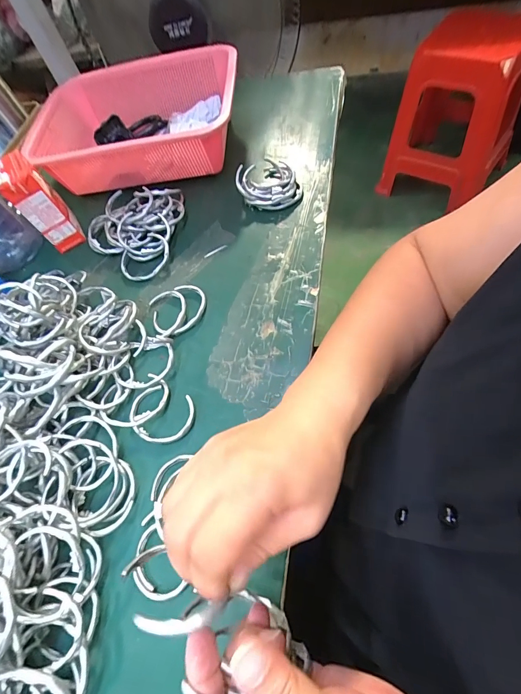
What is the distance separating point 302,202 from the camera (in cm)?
44.7

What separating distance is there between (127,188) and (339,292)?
32.60 inches

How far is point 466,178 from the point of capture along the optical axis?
47.61 inches

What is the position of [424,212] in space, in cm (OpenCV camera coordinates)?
(60.0, -49.2, 128.2)

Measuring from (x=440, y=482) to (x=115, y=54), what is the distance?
0.87 metres

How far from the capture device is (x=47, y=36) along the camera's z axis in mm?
496

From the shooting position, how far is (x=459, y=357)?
0.678 ft

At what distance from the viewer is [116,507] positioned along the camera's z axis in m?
0.30

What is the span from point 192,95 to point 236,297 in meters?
0.39

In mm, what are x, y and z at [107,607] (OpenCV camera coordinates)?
(-122, 208, 277)

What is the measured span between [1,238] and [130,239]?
17.8 centimetres

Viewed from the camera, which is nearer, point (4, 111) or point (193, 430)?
point (193, 430)

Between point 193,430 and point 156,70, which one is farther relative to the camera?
point 156,70

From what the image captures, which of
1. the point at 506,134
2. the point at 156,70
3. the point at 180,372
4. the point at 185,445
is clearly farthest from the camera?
the point at 506,134

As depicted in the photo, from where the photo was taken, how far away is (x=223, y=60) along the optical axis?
1.630ft

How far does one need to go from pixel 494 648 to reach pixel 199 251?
42.5 centimetres

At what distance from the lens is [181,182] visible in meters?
0.51

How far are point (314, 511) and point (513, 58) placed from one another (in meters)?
1.42

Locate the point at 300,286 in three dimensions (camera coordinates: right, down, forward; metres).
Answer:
(0.044, -0.067, 0.389)

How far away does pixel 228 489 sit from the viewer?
16.9 centimetres

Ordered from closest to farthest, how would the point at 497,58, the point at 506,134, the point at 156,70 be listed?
the point at 156,70, the point at 497,58, the point at 506,134

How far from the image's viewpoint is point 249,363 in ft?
1.16

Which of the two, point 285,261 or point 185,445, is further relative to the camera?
point 285,261
